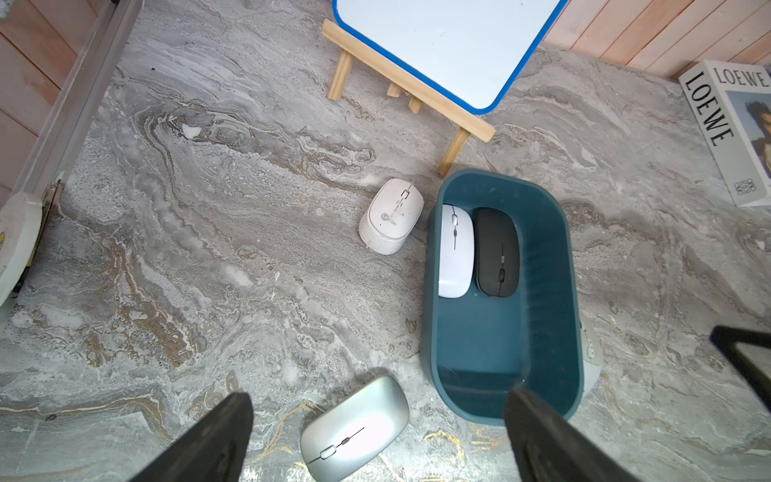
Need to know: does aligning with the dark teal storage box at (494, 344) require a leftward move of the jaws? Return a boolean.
false
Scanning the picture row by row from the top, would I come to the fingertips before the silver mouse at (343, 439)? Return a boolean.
true
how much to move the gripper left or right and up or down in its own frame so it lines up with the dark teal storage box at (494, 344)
right by 13.5 centimetres; down by 15.5 centimetres
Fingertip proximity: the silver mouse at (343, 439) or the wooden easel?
the silver mouse
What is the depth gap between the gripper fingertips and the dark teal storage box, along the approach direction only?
approx. 17.4 centimetres
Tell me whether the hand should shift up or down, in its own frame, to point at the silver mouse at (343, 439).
down
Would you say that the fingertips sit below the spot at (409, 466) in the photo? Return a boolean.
false
